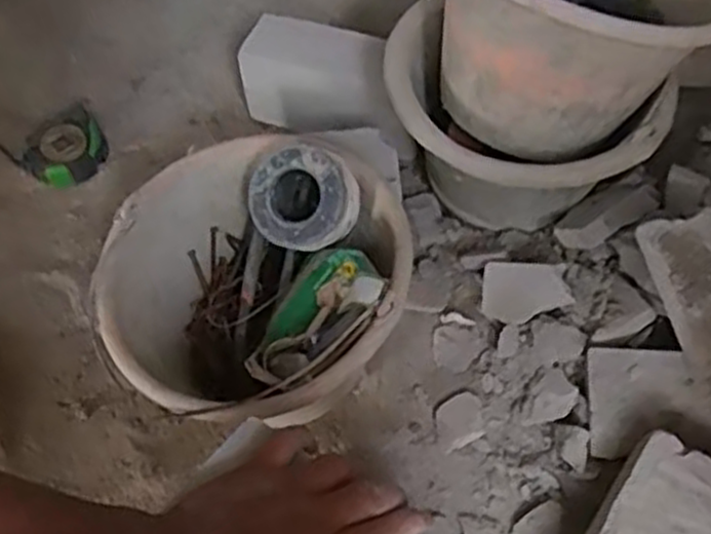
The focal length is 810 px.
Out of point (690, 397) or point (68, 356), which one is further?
point (68, 356)

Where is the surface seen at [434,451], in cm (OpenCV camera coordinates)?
(6.9, 16.1, 70.9)

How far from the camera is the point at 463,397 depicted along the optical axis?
0.725 meters

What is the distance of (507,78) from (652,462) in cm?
31.4

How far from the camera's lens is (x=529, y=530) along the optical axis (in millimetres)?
659

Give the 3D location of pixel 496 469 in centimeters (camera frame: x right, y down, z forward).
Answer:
(12.0, 17.3, 69.2)

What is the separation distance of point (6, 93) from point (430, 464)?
2.373ft

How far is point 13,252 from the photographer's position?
0.844 metres

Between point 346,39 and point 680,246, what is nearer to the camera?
point 680,246

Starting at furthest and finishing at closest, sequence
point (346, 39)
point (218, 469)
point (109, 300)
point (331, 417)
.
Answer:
1. point (346, 39)
2. point (331, 417)
3. point (109, 300)
4. point (218, 469)

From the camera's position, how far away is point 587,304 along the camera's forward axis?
726mm

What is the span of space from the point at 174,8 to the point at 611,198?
2.084 feet

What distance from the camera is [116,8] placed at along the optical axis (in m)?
1.068

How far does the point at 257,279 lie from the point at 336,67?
283 mm

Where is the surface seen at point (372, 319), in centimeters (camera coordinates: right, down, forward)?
(1.3, 3.9, 59.4)

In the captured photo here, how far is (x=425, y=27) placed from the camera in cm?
75.4

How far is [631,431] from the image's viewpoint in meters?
0.659

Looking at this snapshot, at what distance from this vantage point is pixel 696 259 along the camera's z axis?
26.33 inches

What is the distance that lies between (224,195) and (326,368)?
219 mm

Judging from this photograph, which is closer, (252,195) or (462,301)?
(252,195)

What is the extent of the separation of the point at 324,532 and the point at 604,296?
38.1cm

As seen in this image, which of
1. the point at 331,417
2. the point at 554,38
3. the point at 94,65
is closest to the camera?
the point at 554,38

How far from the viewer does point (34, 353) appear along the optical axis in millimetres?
782
